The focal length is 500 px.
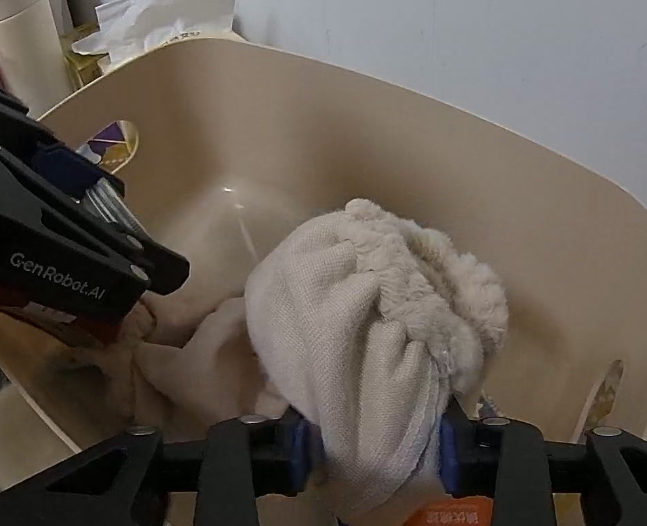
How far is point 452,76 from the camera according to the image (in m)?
0.35

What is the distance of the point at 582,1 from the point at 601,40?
30 millimetres

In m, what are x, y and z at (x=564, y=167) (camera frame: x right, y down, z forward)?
(0.106, -0.043, 0.201)

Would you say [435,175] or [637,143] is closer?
[435,175]

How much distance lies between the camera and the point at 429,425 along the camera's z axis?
10.6 centimetres

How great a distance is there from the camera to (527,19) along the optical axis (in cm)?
28.9

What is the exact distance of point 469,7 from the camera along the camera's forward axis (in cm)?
30.9

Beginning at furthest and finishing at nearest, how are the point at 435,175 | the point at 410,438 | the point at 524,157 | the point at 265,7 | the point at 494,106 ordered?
the point at 265,7 → the point at 494,106 → the point at 435,175 → the point at 524,157 → the point at 410,438

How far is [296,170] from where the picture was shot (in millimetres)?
300

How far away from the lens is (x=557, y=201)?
0.695 feet

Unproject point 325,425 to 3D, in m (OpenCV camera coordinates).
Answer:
(0.000, 0.036, 0.107)

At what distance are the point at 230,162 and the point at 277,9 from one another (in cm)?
17.7

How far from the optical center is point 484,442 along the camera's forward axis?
0.09m

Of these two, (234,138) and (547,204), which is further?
(234,138)

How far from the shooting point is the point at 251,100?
0.935 feet

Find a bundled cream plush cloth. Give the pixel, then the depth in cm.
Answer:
(368,302), 11.1 cm

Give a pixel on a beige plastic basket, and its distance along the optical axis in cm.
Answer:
(449, 112), 22.2 cm

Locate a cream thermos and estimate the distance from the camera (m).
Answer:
(19,24), 0.311 m

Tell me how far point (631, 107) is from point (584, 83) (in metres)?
0.04

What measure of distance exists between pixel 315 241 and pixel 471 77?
0.28 meters
